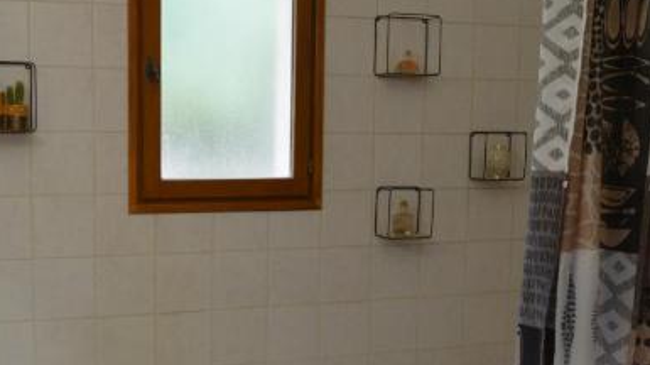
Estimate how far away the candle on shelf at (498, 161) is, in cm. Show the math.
Edges: (499, 133), (498, 183)
Real span ~ 18.3 cm
Apparent span = sqrt((499 - 498)**2 + (183 - 133)**2) = 50 px
Focal length ~ 950 px
Depth = focal length * real span / apparent span = 950 * 18.3 / 50 = 347.7 cm
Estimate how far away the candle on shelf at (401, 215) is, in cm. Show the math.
Edges: (403, 197), (403, 239)
Real span ~ 15.3 cm
Apparent span = 239 - 197 = 42 px
Depth = focal length * real span / apparent span = 950 * 15.3 / 42 = 346.1 cm
